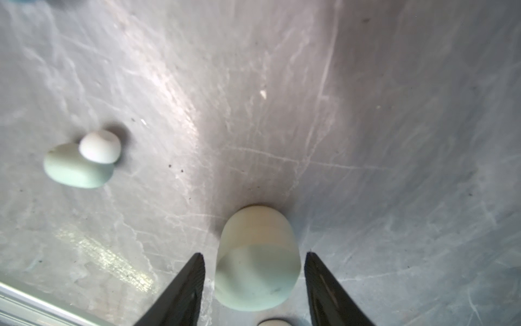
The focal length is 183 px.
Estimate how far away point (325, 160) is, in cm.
8.5
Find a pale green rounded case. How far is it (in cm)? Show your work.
Position in the image: (256, 263)
Edge pixels: (217, 255), (300, 262)
Span in the image = √((300 − 217)² + (262 − 255)²) = 83 px
True span ≈ 3.7 cm
Distance from the camera = focal length × true span / span in the image = 183 × 3.7 / 83 = 8.2 cm
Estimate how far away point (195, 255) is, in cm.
8.8
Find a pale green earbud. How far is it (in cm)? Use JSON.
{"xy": [81, 162], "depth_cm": 6.8}
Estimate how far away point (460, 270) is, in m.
0.137
